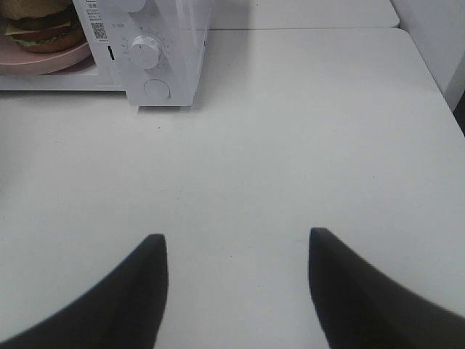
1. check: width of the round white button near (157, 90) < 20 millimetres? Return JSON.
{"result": false}
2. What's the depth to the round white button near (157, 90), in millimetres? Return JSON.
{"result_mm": 494}
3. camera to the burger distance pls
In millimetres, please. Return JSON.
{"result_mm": 480}
